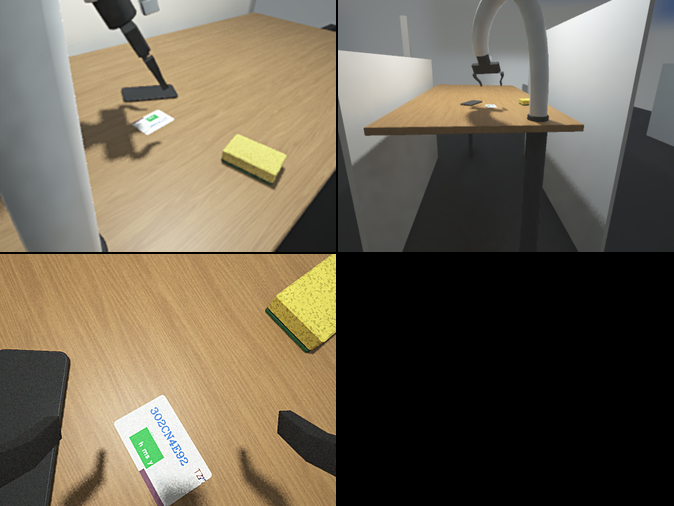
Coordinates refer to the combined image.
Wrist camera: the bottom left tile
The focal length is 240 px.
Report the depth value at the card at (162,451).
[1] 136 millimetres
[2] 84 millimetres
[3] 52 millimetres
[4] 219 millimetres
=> 4
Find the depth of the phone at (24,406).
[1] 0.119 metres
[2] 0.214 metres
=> 2
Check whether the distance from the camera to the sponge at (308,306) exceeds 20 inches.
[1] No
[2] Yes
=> 1
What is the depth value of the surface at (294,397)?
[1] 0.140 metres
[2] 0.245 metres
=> 2
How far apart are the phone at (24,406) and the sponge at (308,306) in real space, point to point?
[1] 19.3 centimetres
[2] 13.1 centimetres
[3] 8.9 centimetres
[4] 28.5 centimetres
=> 4
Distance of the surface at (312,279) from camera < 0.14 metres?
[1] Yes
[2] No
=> 2
